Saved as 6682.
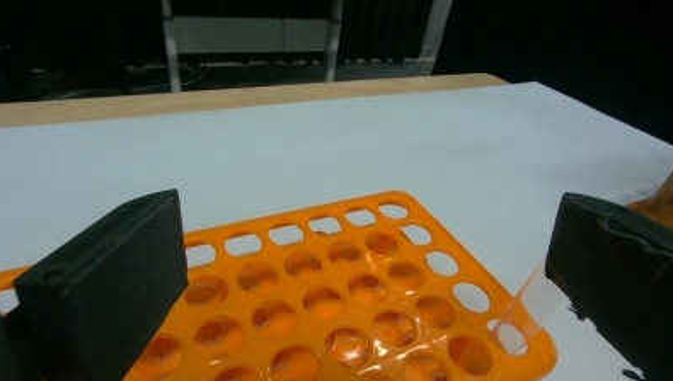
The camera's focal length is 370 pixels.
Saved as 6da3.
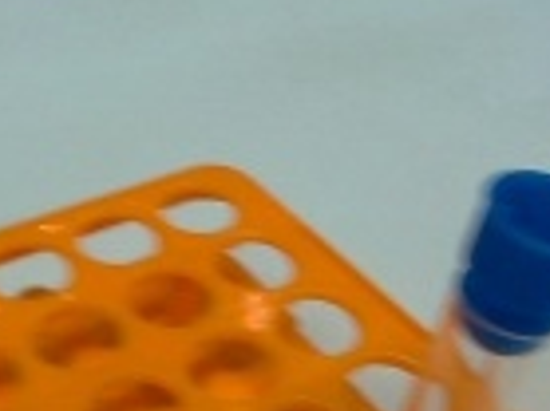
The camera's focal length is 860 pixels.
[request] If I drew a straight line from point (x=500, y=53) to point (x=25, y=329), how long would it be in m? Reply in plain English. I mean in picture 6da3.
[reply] They're about 0.299 m apart.
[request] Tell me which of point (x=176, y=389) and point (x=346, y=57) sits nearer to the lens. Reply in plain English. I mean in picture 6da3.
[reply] That's point (x=176, y=389).
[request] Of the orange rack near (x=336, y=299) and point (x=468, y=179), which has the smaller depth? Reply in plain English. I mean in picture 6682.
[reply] The orange rack near (x=336, y=299).
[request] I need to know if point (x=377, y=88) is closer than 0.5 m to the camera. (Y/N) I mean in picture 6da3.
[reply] Y.
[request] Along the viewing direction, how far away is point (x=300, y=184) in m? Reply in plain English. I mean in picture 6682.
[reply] Roughly 0.309 m.
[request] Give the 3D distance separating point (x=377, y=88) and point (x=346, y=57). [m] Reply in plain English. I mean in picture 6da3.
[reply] roughly 0.028 m
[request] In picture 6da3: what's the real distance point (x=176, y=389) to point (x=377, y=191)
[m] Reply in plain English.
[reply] roughly 0.159 m
